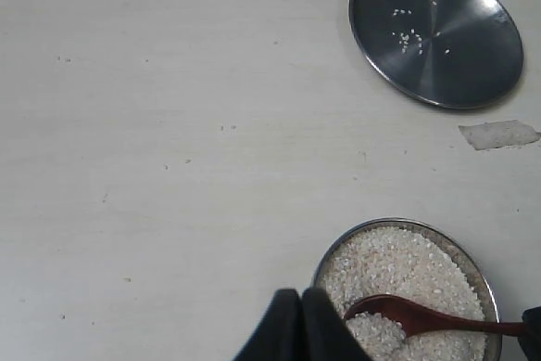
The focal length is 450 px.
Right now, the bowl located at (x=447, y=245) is 26 centimeters from the gripper tips.
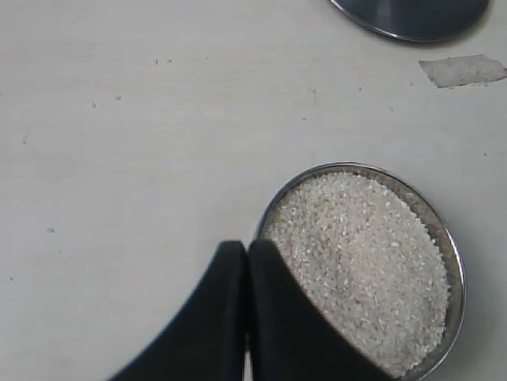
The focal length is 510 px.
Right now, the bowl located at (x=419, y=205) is 27 centimeters from the gripper tips.
